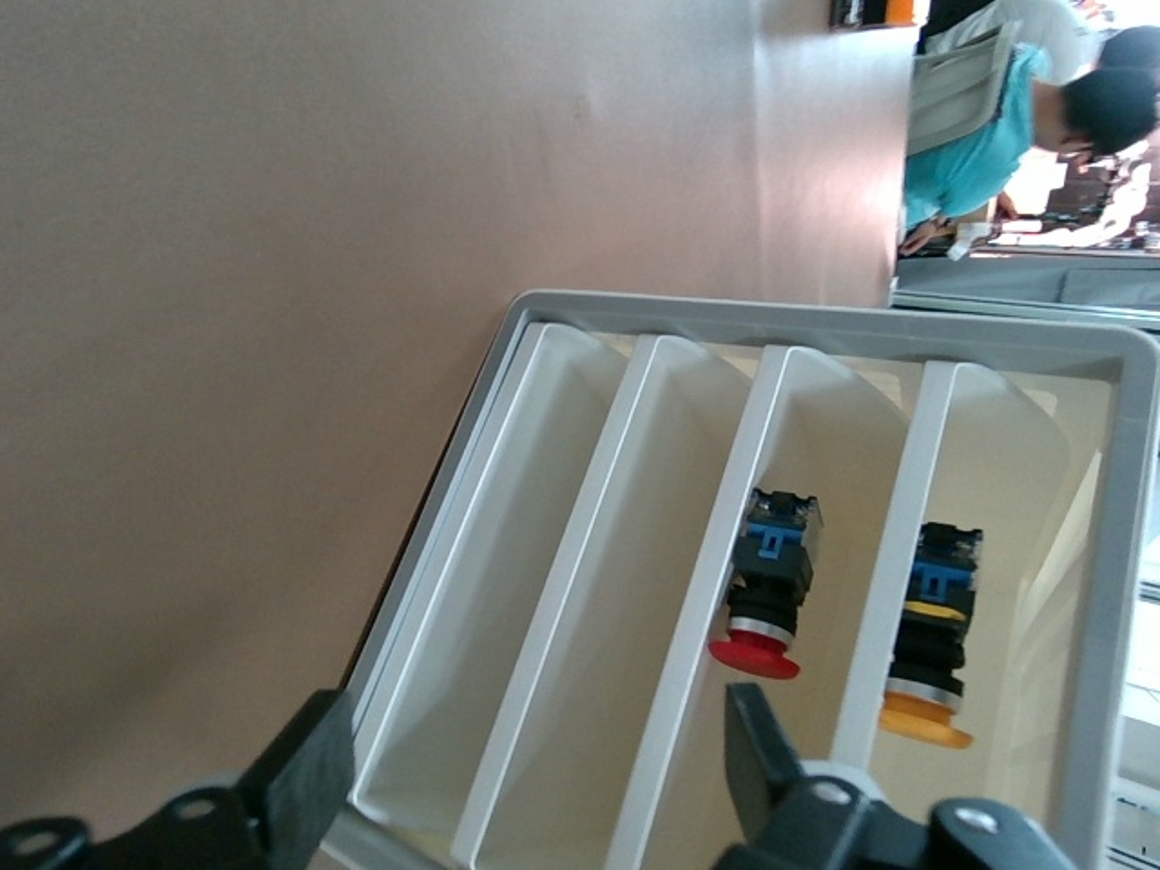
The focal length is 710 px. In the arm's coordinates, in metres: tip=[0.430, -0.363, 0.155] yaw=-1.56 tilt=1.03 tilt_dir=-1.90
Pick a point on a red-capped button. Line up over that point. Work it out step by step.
Red-capped button: pixel (765, 580)
Spot straight below the gripper: (169, 538)
Gap right in the image ~ 0.155 m
Gap up in the image ~ -0.049 m
Image right, in the arm's axes = (cos(yaw), sin(yaw)) = (cos(-1.56), sin(-1.56)) = (0.011, -1.000)
Image up, in the arm's axes = (-sin(yaw), cos(yaw)) = (1.000, 0.011)
Move = gap right * image right + gap up * image up = 0.155 * (0.011, -1.000) + (-0.049) * (1.000, 0.011) = (-0.047, -0.156) m
New position = tip + move = (0.430, -0.363) + (-0.047, -0.156) = (0.383, -0.519) m
Length of the move = sqrt((-0.047)**2 + (-0.156)**2) = 0.163 m
Lined up to begin with (within 0.02 m)? 0.163 >= 0.02, so no
